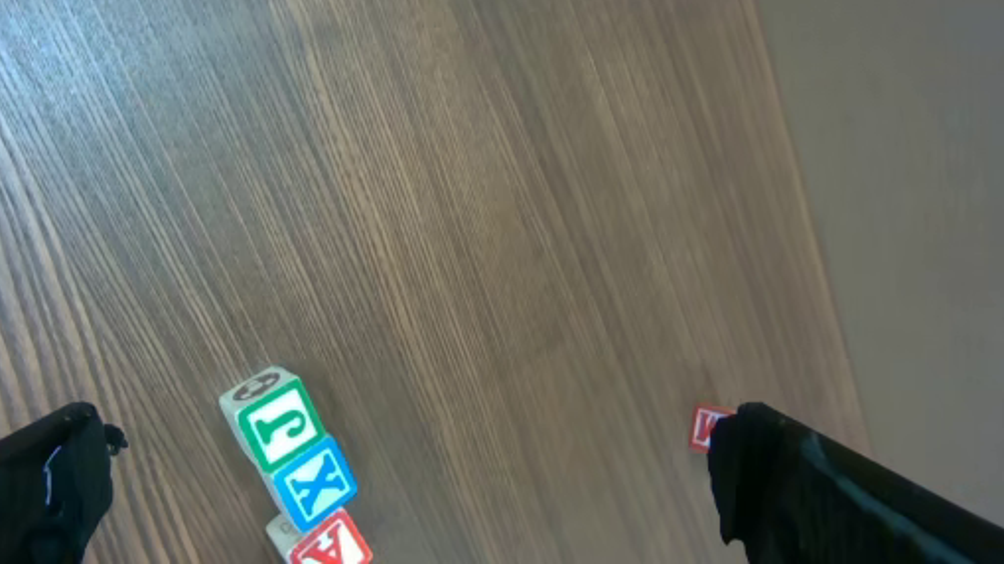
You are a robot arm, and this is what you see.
width (the green-faced cube): 3.2 centimeters.
the green-faced cube depth (from camera): 25.8 centimeters.
